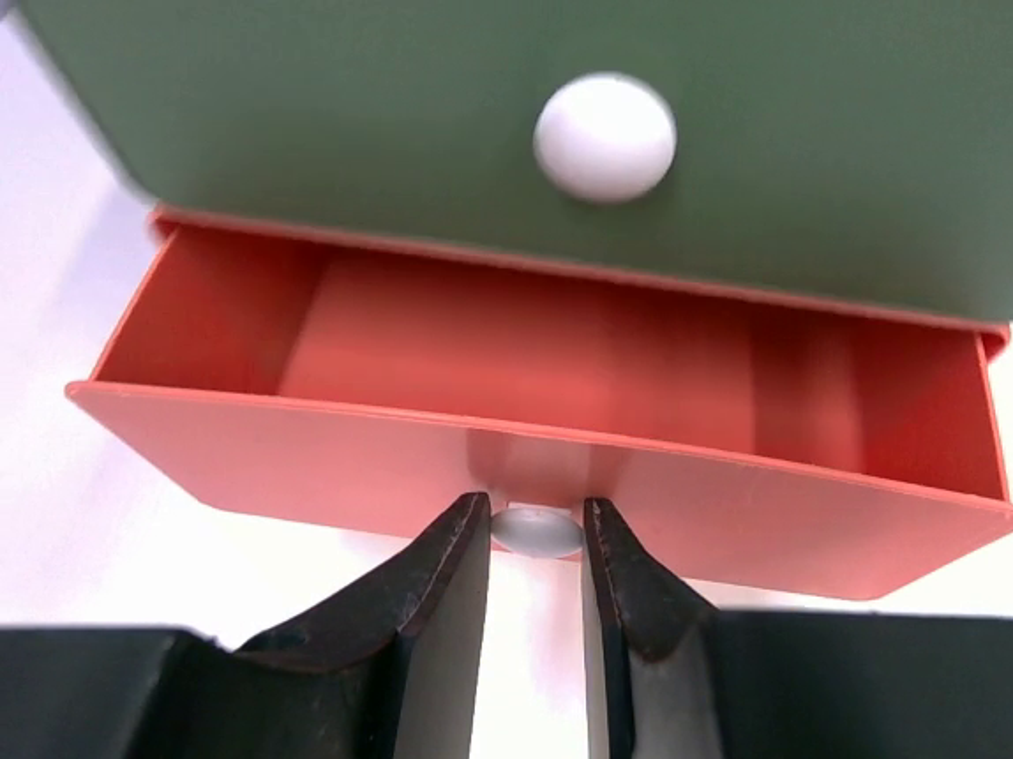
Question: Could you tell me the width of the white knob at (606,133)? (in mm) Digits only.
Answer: 23

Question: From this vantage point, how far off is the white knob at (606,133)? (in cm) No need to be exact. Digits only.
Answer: 11

